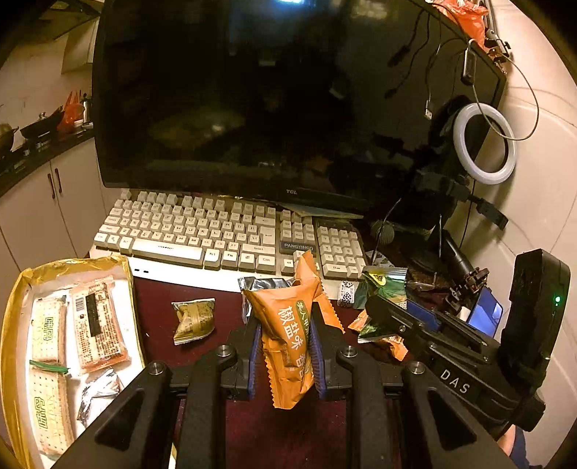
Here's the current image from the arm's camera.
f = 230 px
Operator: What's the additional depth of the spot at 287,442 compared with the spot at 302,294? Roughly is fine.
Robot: 3 centimeters
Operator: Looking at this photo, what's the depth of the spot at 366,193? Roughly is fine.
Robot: 40 centimeters
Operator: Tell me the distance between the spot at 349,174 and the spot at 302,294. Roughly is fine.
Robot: 31 centimeters
